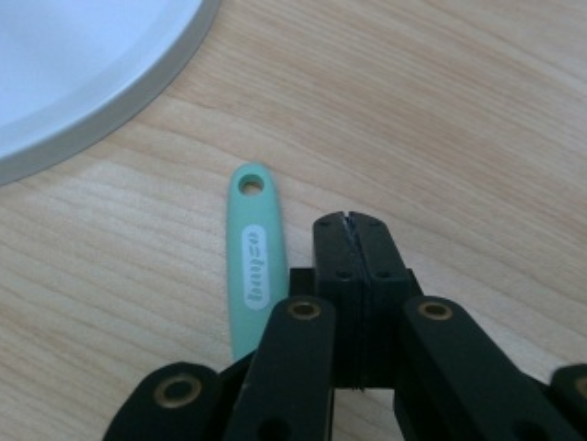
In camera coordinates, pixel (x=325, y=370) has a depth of 5.6 centimetres.
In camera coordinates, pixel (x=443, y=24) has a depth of 15.6 centimetres.
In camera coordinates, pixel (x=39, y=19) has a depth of 14.5 centimetres.
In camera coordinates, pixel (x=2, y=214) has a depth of 13.0 centimetres.
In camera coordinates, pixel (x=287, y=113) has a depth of 14.2 centimetres.
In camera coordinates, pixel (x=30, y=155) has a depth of 12.9 centimetres.
